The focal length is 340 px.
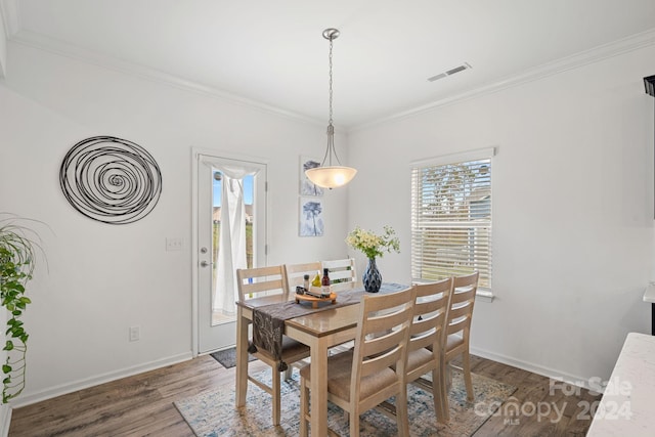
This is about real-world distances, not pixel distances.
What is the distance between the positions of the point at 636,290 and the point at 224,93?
3936mm

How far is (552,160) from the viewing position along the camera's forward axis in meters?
2.90

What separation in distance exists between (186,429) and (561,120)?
368 cm

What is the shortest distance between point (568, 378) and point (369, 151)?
312 cm

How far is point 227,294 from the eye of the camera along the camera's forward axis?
357 centimetres

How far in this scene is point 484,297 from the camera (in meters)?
3.31

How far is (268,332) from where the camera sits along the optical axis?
7.04 feet

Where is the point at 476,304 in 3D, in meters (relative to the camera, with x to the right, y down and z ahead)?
(1.49, 0.86, 3.39)

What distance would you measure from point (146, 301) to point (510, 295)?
131 inches

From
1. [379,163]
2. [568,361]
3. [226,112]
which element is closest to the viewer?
[568,361]

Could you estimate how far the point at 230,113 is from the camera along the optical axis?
362cm

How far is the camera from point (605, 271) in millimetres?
2627

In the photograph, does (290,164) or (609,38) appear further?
(290,164)

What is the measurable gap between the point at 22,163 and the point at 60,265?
80cm

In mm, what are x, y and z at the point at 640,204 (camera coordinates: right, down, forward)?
(2294, -105, 2480)

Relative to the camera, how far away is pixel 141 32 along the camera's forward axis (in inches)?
96.6

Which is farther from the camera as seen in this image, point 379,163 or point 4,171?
point 379,163

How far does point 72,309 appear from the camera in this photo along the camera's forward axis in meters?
2.66

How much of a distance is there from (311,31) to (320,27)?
8 cm

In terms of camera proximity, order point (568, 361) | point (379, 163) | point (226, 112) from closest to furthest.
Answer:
1. point (568, 361)
2. point (226, 112)
3. point (379, 163)

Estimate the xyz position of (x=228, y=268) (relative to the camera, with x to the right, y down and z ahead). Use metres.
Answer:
(-1.05, 0.53, 3.58)

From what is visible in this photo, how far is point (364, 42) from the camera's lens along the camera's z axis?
2.58 metres
